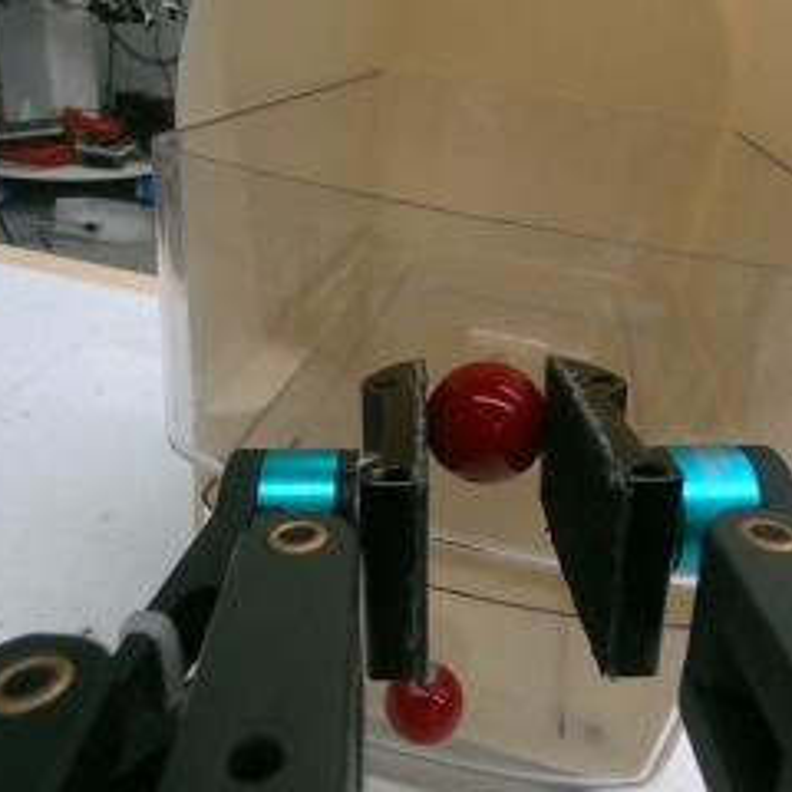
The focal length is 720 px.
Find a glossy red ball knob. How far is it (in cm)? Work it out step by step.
Position in the image: (486, 400)
Edges: (486, 361), (486, 483)
Span in pixels = 483 - 361 = 122 px
Real span ~ 1.7 cm
Distance = focal length * real span / span in pixels = 720 * 1.7 / 122 = 10.0 cm
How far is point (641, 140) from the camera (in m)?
0.251
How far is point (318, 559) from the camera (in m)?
0.065
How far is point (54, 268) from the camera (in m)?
0.479
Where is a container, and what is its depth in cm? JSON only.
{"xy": [430, 222], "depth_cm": 12.2}
